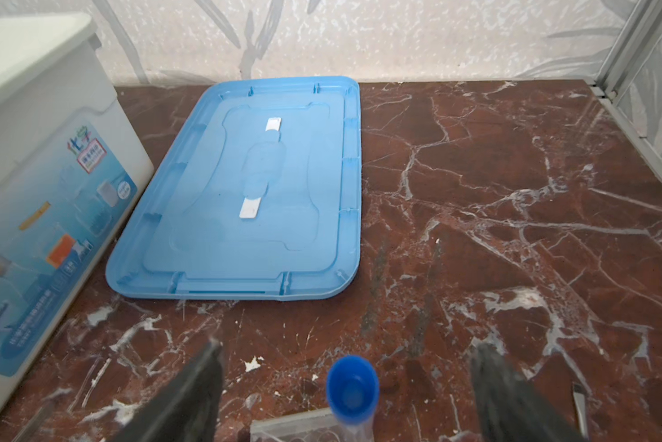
Estimate the left/right move needed to align the gripper with the lid at pixel 244,224. [cm]
Left: 10.2 cm
Estimate the straight-line distance from the gripper tips to the white bin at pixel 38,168. [cm]
29.2 cm
What's the along-axis gap between the gripper tips and the lid at pixel 244,224, in cm?
21.2 cm
